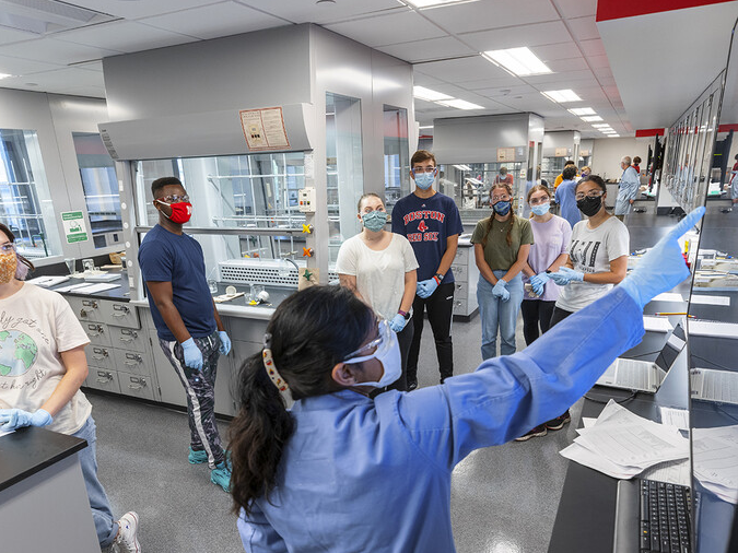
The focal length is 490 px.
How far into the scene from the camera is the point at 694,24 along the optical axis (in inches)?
98.0

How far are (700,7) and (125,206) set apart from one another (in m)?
3.61

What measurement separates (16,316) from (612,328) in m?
1.93

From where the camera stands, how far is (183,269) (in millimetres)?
2591

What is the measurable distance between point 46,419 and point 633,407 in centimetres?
210

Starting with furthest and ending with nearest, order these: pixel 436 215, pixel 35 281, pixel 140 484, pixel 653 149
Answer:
pixel 653 149
pixel 35 281
pixel 436 215
pixel 140 484

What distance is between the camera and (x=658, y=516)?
1129mm

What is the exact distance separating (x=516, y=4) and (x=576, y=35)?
1.00 meters

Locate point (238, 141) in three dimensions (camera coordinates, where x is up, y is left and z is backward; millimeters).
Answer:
(849, 823, -3132)

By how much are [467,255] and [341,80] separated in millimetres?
2338

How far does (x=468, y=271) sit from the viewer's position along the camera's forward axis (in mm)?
5229

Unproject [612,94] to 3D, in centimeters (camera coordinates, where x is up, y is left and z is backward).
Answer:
(253, -340, -689)

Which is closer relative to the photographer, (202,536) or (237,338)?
(202,536)

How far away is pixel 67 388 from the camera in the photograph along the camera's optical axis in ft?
6.07

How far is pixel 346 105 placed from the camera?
3.70 meters

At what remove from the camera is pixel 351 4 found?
2.79 m

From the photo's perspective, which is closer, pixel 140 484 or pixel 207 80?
pixel 140 484

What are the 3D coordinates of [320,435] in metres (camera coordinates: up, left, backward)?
(-0.29, 0.09, -0.89)

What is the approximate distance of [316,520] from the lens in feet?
2.95

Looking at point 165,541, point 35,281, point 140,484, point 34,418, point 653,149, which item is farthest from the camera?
point 653,149

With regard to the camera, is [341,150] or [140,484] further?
[341,150]

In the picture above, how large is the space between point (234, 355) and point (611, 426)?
2540 mm

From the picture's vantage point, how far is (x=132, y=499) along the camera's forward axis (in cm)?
267
